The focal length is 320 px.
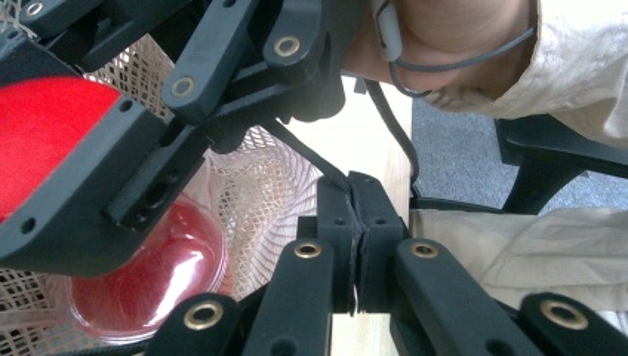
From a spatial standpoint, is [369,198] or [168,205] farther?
[369,198]

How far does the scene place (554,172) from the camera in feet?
1.641

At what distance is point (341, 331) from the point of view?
0.325 metres

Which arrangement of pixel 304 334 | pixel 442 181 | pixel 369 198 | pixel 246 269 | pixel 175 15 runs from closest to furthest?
pixel 304 334, pixel 175 15, pixel 369 198, pixel 246 269, pixel 442 181

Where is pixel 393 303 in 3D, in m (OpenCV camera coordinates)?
(0.025, 0.039, 0.099)

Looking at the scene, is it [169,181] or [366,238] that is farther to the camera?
[366,238]

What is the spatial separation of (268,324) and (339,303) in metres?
0.043

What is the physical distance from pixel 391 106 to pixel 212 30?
1.617ft

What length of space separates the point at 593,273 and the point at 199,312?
0.456 m

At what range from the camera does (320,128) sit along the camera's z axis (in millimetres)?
484

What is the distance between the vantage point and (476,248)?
0.443m

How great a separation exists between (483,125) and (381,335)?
1.361 m

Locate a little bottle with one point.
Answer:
[148, 273]

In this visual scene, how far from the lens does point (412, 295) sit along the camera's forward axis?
0.079 meters

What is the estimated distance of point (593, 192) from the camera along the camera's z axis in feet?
3.978

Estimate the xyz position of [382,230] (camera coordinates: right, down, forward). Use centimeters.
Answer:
(2.2, 1.6, 9.9)

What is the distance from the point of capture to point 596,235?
1.284 feet

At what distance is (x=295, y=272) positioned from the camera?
0.081 metres
